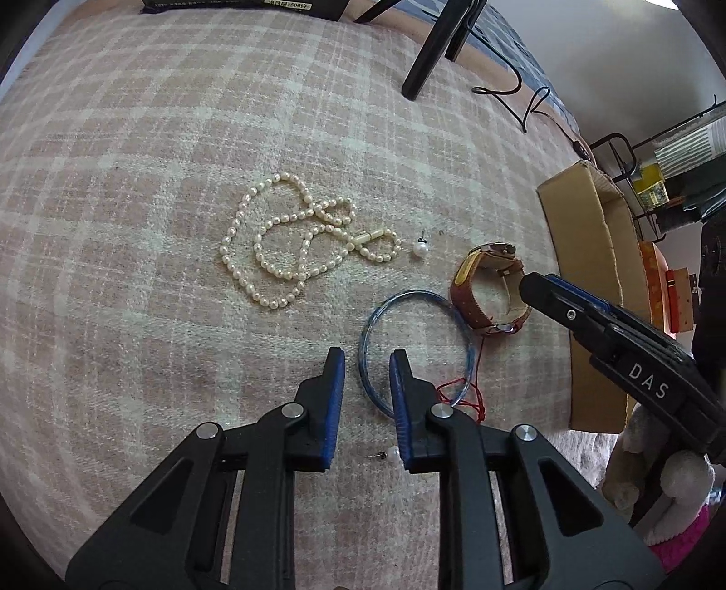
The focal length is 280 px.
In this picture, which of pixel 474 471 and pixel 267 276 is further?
pixel 267 276

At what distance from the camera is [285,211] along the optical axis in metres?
0.129

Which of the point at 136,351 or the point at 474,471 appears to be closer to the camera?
the point at 474,471

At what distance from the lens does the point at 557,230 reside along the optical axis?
212 mm

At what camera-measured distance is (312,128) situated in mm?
143

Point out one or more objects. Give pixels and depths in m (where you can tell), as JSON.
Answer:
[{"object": "box", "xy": [585, 254], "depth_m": 0.184}, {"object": "loose pearl earring", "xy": [420, 249], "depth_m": 0.149}, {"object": "thin pearl necklace", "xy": [299, 244]}, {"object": "blue bangle", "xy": [414, 345]}]

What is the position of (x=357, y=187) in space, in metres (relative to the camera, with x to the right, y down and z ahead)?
(-0.004, -0.054, 0.146)

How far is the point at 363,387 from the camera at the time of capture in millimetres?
126

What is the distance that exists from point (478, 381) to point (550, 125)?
412 millimetres

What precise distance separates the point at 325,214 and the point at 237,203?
0.144 ft

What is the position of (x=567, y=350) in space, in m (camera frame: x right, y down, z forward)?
(0.183, 0.057, 0.199)

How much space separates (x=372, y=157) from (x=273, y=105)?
70mm

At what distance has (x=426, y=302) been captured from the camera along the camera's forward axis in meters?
0.149

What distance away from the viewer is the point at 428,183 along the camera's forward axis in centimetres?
16.8

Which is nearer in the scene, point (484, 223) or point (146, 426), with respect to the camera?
point (146, 426)

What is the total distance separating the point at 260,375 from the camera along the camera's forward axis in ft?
0.361

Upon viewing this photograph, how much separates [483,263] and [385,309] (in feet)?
0.239

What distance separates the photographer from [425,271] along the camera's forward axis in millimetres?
153
